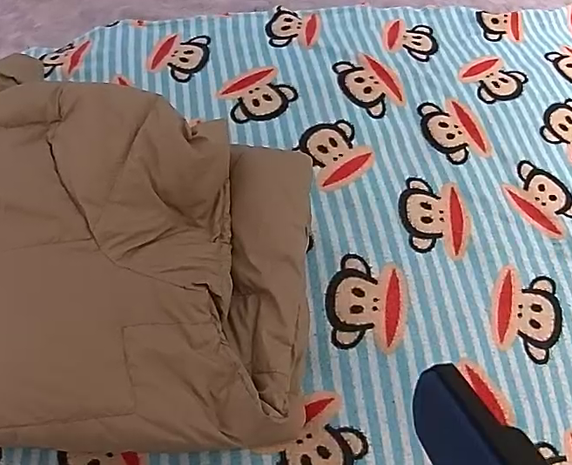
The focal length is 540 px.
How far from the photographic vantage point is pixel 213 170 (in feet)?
1.258

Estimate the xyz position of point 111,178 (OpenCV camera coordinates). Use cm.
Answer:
(-12.2, -3.8, 36.1)

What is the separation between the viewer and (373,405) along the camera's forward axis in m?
0.388

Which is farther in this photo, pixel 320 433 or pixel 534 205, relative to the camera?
pixel 534 205

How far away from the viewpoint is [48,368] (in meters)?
0.305

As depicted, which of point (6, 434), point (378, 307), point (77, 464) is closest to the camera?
point (6, 434)

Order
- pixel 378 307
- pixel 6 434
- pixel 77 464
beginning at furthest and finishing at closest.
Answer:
pixel 378 307
pixel 77 464
pixel 6 434

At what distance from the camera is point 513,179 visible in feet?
1.673

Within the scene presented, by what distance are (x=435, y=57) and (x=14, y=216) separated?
49.3 cm

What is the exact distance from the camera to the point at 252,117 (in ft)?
1.796

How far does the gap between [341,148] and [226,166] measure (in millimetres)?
169

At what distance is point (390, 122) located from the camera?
552mm

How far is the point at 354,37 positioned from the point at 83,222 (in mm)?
417

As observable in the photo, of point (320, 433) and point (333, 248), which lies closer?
point (320, 433)

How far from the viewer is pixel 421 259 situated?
0.463 metres

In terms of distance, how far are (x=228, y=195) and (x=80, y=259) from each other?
0.402 ft

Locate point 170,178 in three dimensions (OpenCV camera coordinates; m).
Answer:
(-0.081, -0.038, 0.369)

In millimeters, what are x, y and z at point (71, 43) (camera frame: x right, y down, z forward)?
(-270, -247, 621)

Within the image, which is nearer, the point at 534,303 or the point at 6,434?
the point at 6,434

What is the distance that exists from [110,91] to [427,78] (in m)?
0.360

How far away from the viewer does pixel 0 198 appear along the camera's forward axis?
36.2cm

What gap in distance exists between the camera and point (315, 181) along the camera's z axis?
1.654ft

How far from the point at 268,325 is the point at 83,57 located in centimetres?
43.2
